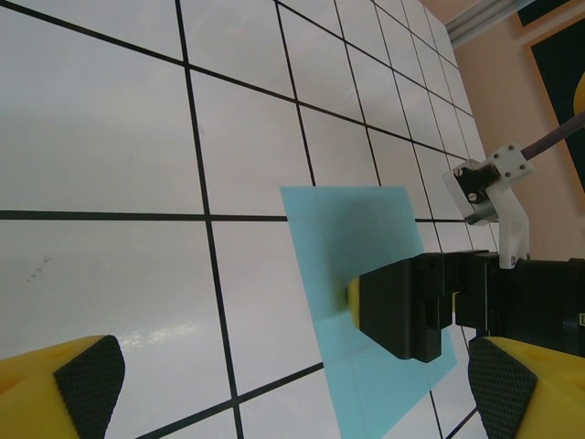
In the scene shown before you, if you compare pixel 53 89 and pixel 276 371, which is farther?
pixel 276 371

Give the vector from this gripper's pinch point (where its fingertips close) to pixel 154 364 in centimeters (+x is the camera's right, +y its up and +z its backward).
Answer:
(-6.5, -3.2, -7.2)

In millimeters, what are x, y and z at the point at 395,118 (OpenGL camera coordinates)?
(122, 120, -421)

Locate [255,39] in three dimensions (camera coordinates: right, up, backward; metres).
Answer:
(-0.028, 0.142, -0.281)

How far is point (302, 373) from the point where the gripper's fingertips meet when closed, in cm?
14.4

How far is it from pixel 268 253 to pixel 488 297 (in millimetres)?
132

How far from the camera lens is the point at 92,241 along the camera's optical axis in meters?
0.162

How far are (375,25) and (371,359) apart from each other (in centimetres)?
40.2

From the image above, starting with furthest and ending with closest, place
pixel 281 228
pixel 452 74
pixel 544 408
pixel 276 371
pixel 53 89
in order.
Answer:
pixel 452 74 → pixel 281 228 → pixel 276 371 → pixel 53 89 → pixel 544 408

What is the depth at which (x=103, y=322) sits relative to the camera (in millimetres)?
156

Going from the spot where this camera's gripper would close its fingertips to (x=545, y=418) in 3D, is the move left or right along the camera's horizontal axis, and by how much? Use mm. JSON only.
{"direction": "right", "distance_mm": 46}

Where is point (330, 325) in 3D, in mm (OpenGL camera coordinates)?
(28, -72, -253)

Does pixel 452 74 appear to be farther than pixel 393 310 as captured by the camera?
Yes

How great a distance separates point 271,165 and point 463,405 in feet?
0.989

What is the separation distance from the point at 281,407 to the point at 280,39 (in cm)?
27.8

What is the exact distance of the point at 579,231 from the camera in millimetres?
602

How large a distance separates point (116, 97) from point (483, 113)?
2.381ft

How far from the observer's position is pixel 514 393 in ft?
0.251

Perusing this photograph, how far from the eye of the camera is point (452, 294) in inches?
8.49

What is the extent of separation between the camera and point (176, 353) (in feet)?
0.572

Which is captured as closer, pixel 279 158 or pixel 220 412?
pixel 220 412

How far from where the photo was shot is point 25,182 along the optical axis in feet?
0.491

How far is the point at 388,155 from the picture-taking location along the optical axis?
38.4cm

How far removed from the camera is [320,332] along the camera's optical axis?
24.4 cm

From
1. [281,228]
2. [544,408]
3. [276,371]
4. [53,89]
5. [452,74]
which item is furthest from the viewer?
[452,74]

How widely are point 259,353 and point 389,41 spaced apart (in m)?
0.441

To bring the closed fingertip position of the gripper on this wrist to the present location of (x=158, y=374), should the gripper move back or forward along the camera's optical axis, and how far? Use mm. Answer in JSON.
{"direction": "forward", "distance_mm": 72}
